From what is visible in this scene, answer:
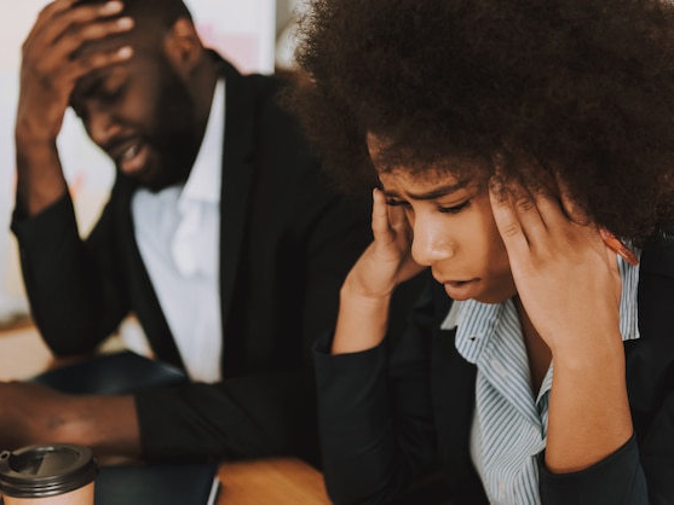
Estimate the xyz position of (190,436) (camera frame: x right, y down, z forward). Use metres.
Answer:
(-0.19, 0.24, 1.12)

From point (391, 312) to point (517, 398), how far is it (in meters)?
0.39

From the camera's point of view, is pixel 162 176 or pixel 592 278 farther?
pixel 162 176

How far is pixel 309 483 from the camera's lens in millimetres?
1075

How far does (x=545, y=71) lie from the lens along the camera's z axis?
0.74 metres

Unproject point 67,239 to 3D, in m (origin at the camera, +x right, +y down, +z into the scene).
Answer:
(-0.49, -0.02, 1.54)

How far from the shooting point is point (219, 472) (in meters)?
1.09

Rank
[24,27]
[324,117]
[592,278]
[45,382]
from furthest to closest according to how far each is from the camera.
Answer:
[24,27] → [45,382] → [324,117] → [592,278]

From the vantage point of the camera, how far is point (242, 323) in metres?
1.50

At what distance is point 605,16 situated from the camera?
746 millimetres

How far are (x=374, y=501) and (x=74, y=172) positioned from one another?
1682mm

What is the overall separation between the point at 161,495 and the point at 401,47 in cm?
56

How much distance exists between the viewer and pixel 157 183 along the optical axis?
1572 millimetres

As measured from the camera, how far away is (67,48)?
1.41 metres

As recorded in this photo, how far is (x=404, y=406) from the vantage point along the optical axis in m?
1.17

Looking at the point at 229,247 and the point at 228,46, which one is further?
the point at 228,46

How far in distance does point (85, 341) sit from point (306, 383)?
544 millimetres

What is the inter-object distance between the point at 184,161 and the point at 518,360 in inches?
31.3

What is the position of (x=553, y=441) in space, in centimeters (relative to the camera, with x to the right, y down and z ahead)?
(21, 19, 84)

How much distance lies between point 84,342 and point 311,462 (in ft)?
1.81

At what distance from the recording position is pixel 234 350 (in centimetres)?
153

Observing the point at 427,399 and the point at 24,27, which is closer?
the point at 427,399

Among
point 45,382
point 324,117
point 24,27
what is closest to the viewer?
point 324,117
